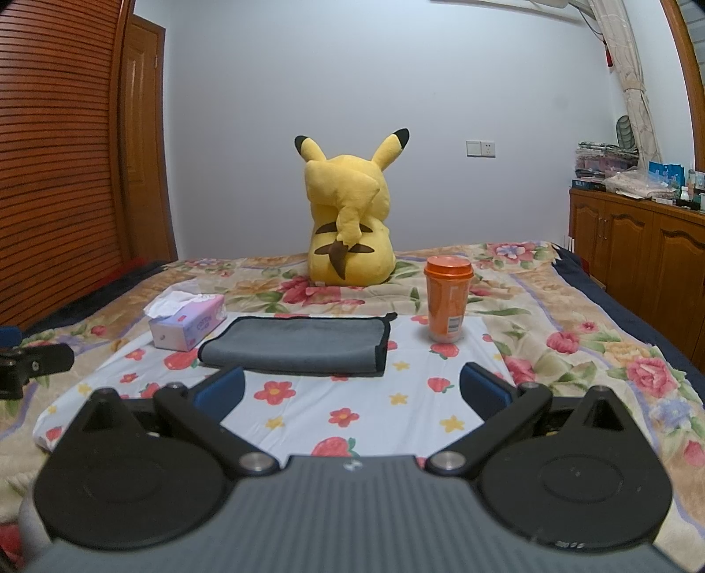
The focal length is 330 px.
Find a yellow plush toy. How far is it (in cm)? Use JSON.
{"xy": [351, 251], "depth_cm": 83.0}
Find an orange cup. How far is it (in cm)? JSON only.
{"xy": [449, 275], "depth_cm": 48.7}
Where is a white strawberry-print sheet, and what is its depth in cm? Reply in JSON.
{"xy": [414, 411], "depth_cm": 37.3}
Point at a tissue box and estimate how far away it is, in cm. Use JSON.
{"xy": [182, 331], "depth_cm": 51.3}
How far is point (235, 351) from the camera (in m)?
0.483
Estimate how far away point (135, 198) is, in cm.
156.5
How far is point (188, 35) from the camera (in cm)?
148.9
